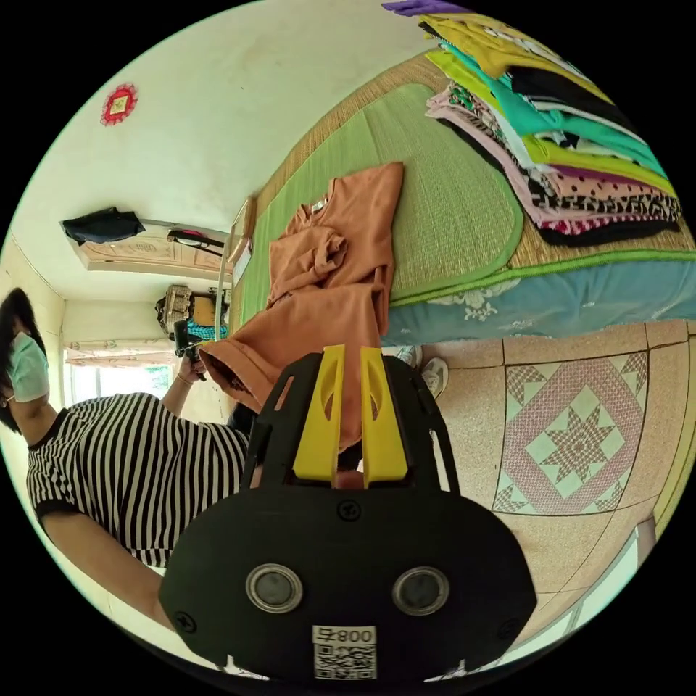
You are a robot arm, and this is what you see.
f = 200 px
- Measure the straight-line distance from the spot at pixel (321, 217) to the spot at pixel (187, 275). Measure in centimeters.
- ~234.7 cm
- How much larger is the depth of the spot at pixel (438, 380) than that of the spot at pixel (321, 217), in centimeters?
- The spot at pixel (438, 380) sits 26.8 cm further back.
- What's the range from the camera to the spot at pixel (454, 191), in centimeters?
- Estimated at 24.5 cm.
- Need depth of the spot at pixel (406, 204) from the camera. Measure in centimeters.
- 31.3 cm, roughly.
